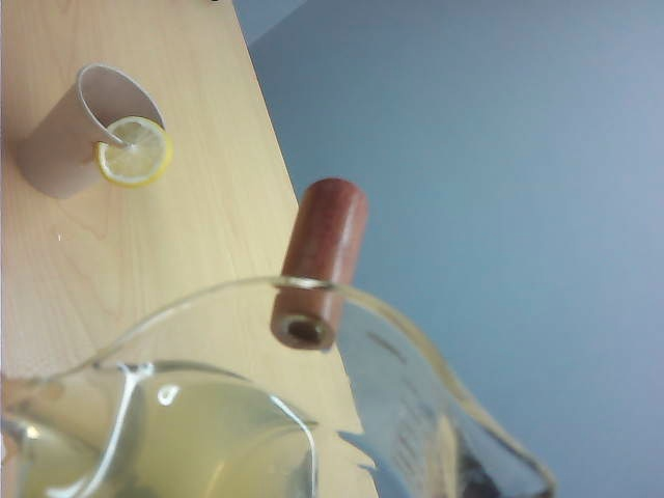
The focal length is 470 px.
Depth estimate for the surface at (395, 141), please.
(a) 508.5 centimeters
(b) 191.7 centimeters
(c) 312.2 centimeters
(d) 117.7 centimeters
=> (b) 191.7 centimeters
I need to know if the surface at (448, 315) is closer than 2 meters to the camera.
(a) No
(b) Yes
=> (b) Yes
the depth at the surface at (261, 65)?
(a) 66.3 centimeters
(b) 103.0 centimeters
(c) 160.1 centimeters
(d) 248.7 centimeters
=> (d) 248.7 centimeters
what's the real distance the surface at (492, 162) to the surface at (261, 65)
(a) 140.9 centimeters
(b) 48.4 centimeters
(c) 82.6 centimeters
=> (a) 140.9 centimeters
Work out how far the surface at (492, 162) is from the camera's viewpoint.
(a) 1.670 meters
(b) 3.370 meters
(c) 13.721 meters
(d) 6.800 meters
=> (a) 1.670 meters
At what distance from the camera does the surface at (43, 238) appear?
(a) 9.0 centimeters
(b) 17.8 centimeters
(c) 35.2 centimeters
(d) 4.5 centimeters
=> (c) 35.2 centimeters
